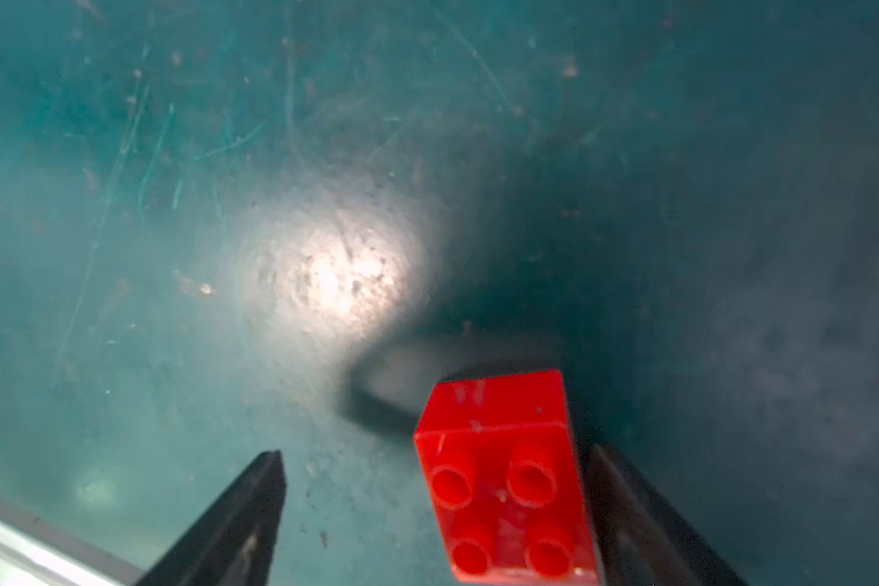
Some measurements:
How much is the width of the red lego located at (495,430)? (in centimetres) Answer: Approximately 2.9 centimetres.
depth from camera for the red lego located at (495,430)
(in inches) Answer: Depth: 3.1 inches.
